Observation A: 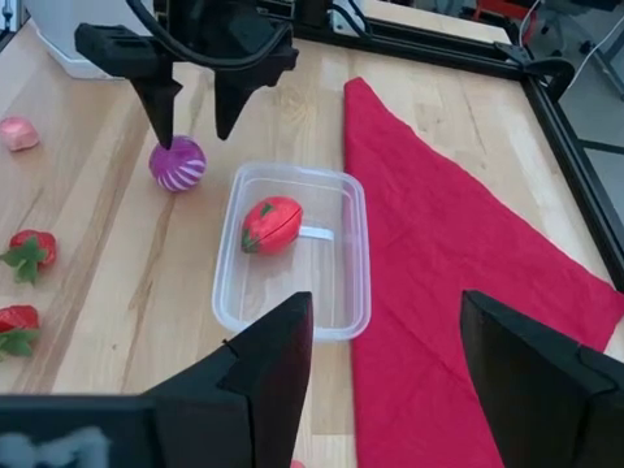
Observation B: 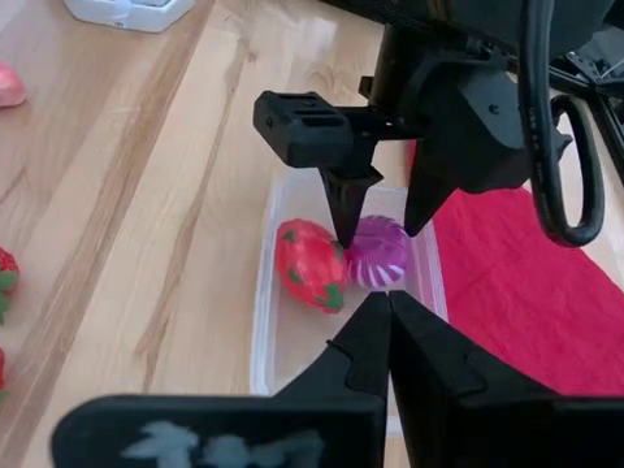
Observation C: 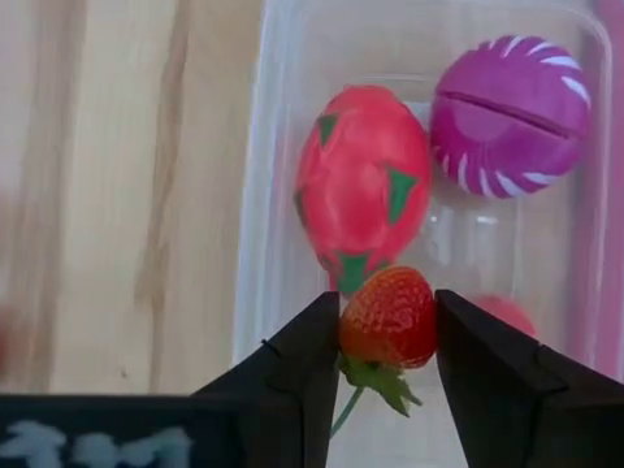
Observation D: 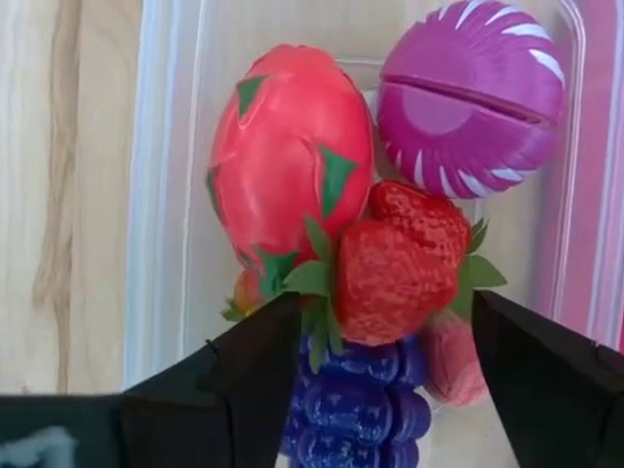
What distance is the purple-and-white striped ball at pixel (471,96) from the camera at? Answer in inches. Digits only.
4.2
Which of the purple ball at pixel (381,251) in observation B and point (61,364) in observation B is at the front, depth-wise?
point (61,364) in observation B
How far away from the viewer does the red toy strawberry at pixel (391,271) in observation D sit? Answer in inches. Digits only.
4.3
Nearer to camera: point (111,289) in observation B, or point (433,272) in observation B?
point (111,289) in observation B
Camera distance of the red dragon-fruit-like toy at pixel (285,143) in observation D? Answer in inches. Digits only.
4.2
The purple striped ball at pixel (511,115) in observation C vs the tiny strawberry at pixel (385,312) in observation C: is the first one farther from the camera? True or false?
True
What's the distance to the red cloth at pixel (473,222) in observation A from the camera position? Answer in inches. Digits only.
18.5
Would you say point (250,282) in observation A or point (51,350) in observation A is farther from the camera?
point (250,282) in observation A
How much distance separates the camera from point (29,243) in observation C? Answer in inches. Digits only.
7.6
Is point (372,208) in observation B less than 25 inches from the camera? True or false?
True
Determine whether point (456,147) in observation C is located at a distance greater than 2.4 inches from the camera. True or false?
True
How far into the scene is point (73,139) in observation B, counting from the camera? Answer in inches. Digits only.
12.7
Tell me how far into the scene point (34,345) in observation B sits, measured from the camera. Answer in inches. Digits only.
9.6
